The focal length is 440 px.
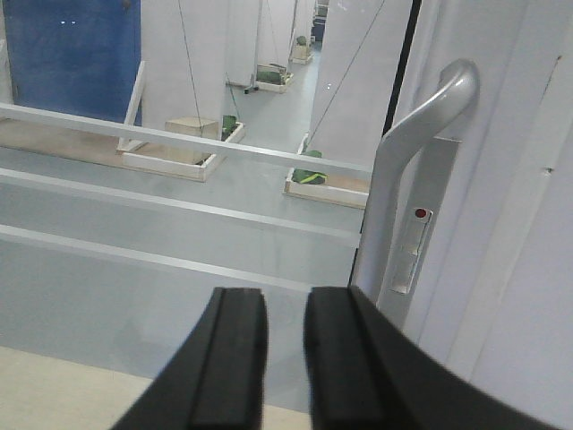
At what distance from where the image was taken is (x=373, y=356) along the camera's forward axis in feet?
0.270

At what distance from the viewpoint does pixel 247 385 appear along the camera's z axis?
76 millimetres

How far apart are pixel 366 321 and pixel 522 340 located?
0.385 m

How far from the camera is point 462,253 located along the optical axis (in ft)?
1.207

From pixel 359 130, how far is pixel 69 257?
0.310 metres

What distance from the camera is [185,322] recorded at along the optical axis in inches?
17.70

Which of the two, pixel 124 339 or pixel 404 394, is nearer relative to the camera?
pixel 404 394

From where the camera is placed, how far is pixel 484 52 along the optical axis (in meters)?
0.319

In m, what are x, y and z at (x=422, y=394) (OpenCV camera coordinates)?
(0.021, 0.031, 0.070)

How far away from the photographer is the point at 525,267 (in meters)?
0.379

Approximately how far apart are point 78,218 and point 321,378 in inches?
15.78

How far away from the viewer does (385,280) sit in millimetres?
397

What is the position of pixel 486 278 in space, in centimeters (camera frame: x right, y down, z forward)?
(17.1, 6.7, 38.1)

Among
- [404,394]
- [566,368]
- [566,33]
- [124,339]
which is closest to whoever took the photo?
[404,394]

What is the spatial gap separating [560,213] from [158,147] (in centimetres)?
35.4

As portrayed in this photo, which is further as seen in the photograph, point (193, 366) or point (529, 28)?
point (529, 28)

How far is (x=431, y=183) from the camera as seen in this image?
36.1 centimetres

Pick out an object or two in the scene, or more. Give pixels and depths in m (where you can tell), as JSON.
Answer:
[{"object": "curved silver pull handle", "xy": [383, 188], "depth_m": 0.324}, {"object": "blue panel", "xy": [72, 54]}]
